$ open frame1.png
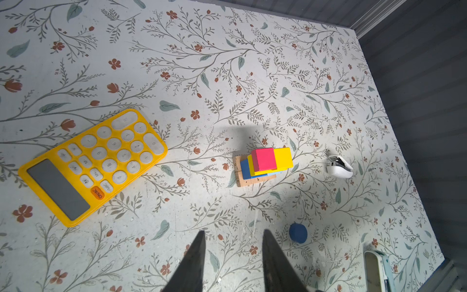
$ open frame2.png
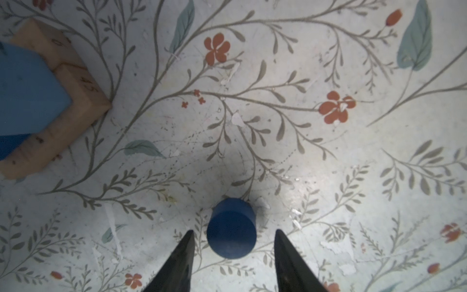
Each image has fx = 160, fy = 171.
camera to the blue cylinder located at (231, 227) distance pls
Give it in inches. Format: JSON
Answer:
{"value_in": 3.7}
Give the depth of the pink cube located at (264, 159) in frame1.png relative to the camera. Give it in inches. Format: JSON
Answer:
{"value_in": 9.2}
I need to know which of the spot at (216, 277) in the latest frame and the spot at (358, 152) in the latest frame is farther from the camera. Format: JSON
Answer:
{"value": "spot at (216, 277) in the latest frame"}
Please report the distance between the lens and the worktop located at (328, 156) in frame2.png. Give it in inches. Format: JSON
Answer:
{"value_in": 3.9}
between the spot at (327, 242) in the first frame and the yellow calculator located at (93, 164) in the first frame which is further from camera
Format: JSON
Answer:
{"value": "spot at (327, 242) in the first frame"}
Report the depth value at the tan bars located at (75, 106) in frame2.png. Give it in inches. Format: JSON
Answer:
{"value_in": 3.5}
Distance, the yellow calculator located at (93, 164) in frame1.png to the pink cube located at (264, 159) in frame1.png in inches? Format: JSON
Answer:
{"value_in": 8.8}
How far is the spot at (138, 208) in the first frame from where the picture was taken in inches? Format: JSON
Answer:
{"value_in": 9.0}
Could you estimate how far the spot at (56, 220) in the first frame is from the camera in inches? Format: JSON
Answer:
{"value_in": 7.7}
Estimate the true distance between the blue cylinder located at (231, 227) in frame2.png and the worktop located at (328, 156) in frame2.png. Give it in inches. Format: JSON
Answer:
{"value_in": 2.8}
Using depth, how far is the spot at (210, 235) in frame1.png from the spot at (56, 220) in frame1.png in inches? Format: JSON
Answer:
{"value_in": 7.6}
